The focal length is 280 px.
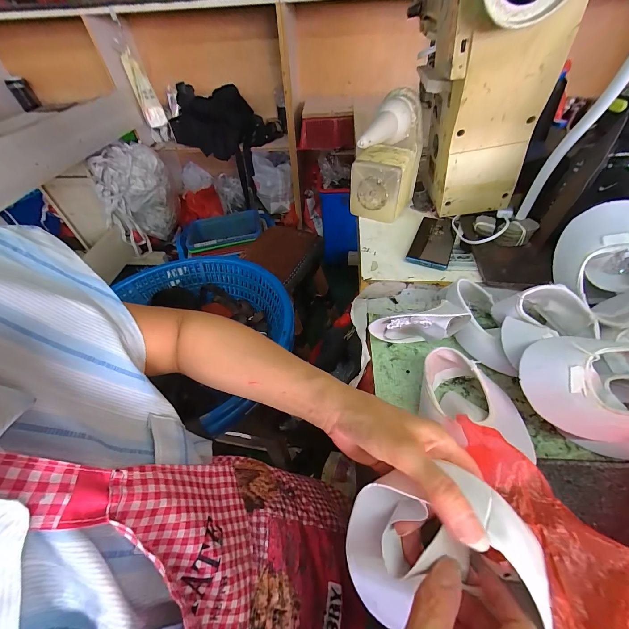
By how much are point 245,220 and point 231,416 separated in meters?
1.413

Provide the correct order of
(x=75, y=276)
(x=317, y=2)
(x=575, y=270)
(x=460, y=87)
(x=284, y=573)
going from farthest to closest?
(x=317, y=2) → (x=460, y=87) → (x=575, y=270) → (x=284, y=573) → (x=75, y=276)

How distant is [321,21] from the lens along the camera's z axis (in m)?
1.453

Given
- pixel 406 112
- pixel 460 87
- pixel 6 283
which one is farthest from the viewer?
pixel 406 112

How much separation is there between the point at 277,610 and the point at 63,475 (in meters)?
0.229

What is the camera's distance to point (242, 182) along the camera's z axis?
1725 millimetres

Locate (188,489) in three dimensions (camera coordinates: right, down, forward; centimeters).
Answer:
(-9.5, 13.2, 20.9)

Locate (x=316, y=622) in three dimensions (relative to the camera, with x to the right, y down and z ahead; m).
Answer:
(0.002, 0.312, 0.281)

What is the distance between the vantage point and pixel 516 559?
156 millimetres

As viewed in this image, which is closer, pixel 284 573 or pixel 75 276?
pixel 75 276

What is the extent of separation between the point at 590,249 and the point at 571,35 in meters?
0.286

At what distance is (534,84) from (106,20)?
1.773 metres

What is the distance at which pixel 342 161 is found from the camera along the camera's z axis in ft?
4.808

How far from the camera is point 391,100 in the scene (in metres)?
0.520

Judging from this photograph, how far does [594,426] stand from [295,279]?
2.482 ft

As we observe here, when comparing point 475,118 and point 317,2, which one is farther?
point 317,2

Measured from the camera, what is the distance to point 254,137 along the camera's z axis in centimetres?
165.0

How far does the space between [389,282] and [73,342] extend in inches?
16.72

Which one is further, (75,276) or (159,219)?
(159,219)

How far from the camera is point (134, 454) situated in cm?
19.7

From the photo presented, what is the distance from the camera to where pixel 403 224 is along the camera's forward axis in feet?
1.980

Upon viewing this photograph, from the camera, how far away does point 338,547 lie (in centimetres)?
32.4

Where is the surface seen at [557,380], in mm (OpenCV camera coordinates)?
(265, 72, 303)
